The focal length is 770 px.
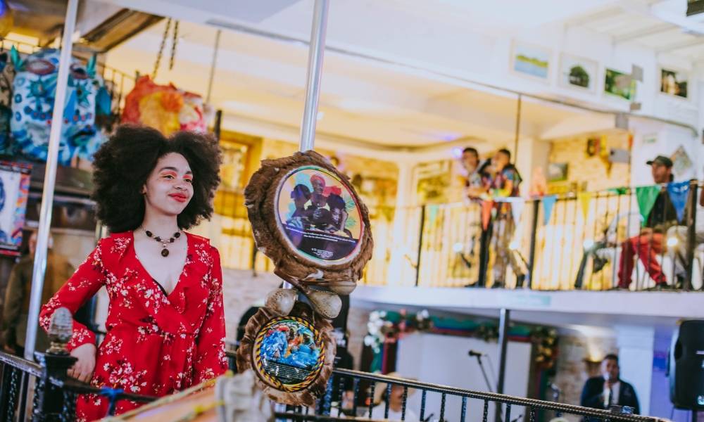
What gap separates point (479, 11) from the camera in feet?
23.3

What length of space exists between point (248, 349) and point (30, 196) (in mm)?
5328

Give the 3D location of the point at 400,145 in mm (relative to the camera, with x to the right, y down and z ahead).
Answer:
(810, -1106, 12891)

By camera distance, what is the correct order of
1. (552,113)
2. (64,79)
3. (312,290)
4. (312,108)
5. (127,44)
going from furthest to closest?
(552,113) → (127,44) → (64,79) → (312,108) → (312,290)

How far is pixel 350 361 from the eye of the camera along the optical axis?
777 centimetres

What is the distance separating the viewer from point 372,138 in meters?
12.4

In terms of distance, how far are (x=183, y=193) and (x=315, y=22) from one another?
3.30ft

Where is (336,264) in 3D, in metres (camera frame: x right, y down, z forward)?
(-0.05, 0.17, 2.46)

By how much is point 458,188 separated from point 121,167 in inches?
389

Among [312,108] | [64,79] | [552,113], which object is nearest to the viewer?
[312,108]

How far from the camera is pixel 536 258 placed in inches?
418

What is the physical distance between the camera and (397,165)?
13.4m

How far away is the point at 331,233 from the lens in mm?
2506

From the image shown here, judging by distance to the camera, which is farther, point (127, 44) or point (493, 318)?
point (493, 318)

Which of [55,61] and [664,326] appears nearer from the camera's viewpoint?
[55,61]

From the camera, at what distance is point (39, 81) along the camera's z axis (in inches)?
225

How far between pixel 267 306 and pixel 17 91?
162 inches

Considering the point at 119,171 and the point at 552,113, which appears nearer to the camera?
the point at 119,171

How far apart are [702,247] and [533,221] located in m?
1.61

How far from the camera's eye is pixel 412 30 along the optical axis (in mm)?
6973

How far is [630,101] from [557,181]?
262cm

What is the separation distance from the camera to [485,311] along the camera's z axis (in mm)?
9078

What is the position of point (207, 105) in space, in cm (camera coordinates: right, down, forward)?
(-122, -90, 649)
